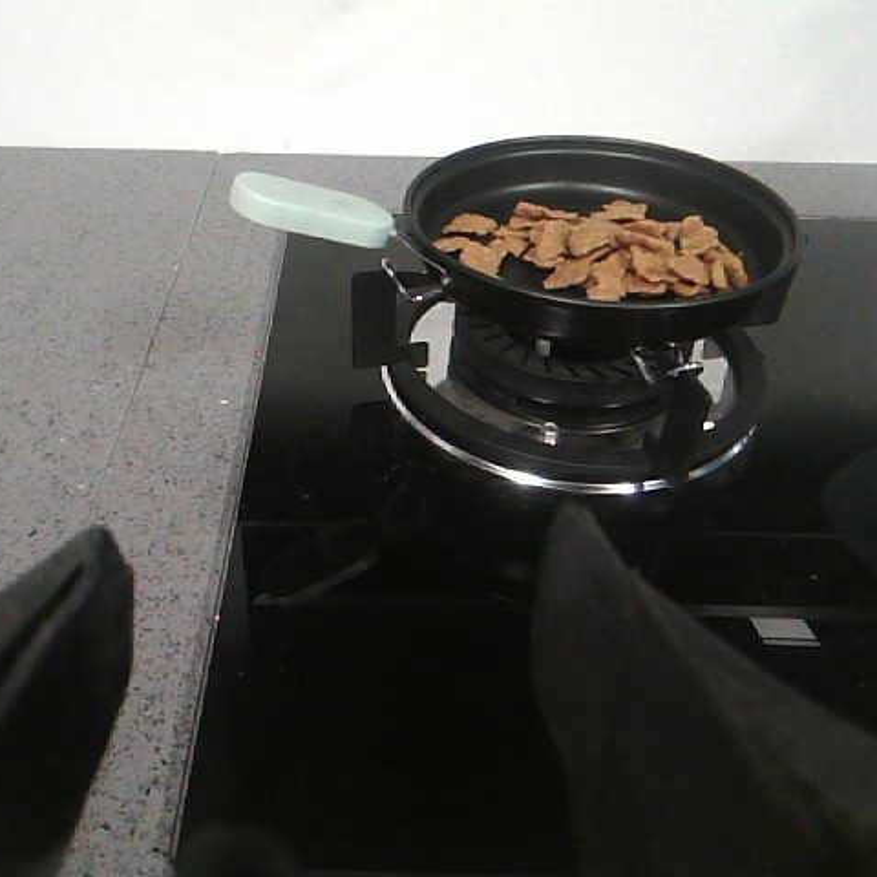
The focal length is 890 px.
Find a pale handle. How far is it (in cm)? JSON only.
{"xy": [276, 201], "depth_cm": 32.7}
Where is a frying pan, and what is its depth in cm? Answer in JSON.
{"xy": [558, 172], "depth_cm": 45.6}
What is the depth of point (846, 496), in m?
0.375
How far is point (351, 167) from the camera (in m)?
0.647
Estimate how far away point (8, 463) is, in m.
0.392
